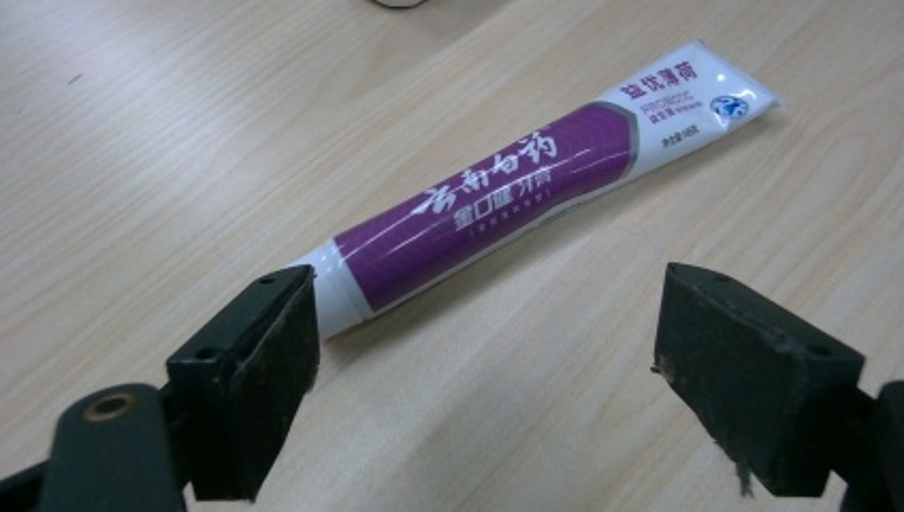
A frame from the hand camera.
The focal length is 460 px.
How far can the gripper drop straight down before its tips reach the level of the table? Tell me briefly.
The fingertips are 0.047 metres off the table.
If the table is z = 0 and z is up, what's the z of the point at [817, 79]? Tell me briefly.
Measured up from the table, the point at [817, 79] is at 0.000 metres.
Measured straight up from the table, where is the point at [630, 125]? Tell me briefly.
Measured up from the table, the point at [630, 125] is at 0.023 metres.
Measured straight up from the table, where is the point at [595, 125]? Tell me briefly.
Relative to the table, the height of the point at [595, 125] is 0.026 metres.
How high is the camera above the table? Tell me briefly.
The camera is 0.150 metres above the table.
